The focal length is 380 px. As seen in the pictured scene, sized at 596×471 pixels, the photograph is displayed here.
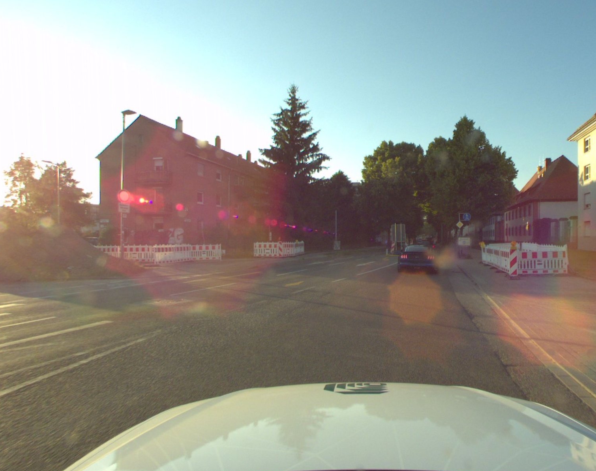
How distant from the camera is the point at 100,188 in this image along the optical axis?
40198 millimetres

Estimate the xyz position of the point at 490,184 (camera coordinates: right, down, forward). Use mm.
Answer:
(14290, -3732, 26734)

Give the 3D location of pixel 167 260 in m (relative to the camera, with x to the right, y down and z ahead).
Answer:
(-7.05, 1.36, 22.42)

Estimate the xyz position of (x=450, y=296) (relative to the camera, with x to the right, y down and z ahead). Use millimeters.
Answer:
(4264, 1670, 10114)

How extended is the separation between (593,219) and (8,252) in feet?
138

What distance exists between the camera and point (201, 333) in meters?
6.44

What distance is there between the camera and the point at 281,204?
42.8 metres

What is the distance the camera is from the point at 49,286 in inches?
581

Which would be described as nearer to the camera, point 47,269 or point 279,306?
point 279,306

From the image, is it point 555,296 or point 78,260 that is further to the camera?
point 78,260

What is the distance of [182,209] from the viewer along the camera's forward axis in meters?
37.2

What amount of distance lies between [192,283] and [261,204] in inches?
1541

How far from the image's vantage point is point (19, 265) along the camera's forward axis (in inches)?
660

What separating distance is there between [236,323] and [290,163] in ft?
123

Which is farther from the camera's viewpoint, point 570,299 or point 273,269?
point 273,269

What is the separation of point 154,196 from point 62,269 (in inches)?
815

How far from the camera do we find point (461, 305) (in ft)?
28.7

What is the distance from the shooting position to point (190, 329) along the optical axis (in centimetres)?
673

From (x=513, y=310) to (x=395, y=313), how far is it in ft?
8.99

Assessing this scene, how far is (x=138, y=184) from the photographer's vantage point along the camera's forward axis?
38.7 meters

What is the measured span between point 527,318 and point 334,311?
391 cm

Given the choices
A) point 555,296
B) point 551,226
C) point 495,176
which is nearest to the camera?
point 555,296

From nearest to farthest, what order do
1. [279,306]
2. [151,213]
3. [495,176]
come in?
[279,306] < [495,176] < [151,213]
